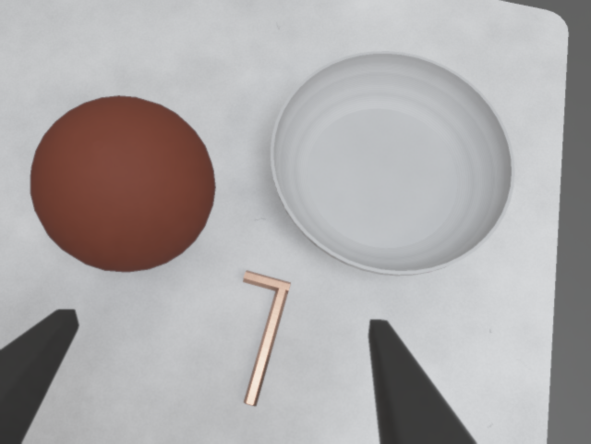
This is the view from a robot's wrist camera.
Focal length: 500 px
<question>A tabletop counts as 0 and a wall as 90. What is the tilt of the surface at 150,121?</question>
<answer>Approximately 36 deg.</answer>
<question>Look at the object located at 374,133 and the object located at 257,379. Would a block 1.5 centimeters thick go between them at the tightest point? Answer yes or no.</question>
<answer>Yes.</answer>
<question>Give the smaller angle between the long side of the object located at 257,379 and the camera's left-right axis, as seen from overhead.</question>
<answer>Approximately 75 deg.</answer>
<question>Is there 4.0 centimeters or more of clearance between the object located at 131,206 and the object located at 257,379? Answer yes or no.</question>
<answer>No.</answer>
